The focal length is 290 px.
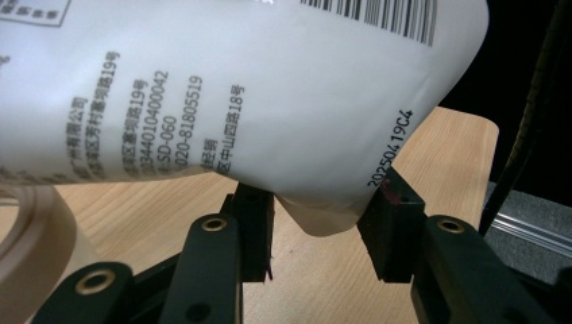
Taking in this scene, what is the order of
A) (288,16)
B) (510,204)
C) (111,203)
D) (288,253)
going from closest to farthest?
(288,16)
(288,253)
(111,203)
(510,204)

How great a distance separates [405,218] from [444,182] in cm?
19.5

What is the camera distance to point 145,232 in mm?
198

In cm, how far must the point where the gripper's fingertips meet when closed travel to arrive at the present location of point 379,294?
9.3

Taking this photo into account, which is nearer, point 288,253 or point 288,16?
point 288,16

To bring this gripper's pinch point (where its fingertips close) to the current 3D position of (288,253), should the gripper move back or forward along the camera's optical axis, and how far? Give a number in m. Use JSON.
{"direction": "forward", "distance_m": 0.071}

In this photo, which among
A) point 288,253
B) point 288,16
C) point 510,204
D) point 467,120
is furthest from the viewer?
point 510,204

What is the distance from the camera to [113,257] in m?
0.182

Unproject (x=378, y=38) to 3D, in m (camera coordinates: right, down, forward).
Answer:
(0.018, -0.024, 0.057)

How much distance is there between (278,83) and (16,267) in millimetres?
81

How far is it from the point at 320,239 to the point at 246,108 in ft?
0.504

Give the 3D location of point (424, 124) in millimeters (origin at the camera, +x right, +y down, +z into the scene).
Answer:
(148, -40, 312)

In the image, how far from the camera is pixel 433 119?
32.0 cm

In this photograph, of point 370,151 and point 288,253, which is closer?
point 370,151

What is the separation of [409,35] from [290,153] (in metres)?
0.033

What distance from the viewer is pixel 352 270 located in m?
0.175

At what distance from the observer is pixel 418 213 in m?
0.069

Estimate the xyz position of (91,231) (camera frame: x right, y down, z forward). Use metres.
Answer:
(-0.134, 0.047, 0.199)

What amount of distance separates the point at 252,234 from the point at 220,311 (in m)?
0.029

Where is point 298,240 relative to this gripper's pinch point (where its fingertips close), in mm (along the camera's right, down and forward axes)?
(-1, 44, 79)

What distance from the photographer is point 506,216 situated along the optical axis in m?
0.980

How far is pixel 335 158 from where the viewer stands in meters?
0.062

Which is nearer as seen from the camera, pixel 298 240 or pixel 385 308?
pixel 385 308

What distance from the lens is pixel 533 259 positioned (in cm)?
85.4

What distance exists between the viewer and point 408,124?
0.063 meters

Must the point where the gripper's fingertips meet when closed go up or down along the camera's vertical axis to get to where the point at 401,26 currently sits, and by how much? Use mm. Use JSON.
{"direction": "up", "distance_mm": 34}

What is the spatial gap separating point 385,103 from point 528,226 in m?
1.201
